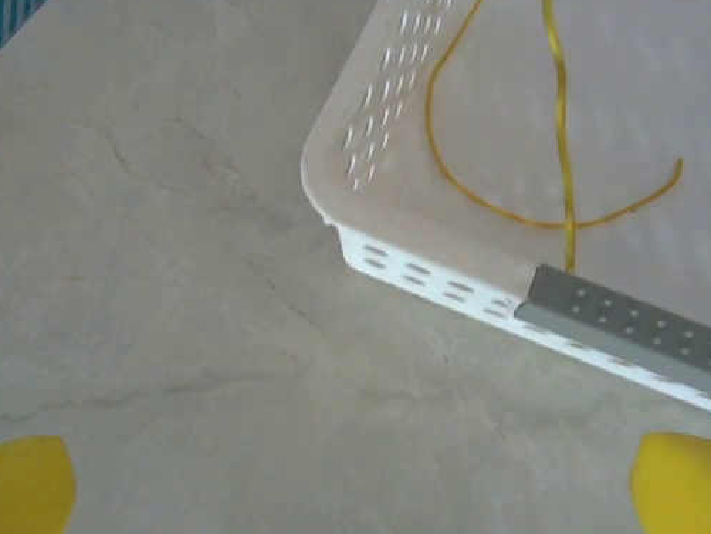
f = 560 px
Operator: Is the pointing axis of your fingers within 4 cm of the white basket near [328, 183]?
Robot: Yes
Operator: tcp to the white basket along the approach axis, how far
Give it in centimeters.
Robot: Approx. 6.8 cm.
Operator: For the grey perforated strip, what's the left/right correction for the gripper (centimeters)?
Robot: Something like 7.3 cm to the right.
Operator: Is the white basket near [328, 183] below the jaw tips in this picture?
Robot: No.
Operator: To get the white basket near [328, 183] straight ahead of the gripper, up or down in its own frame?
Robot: It's up.
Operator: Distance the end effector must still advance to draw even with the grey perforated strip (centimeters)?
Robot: Close to 3.7 cm.
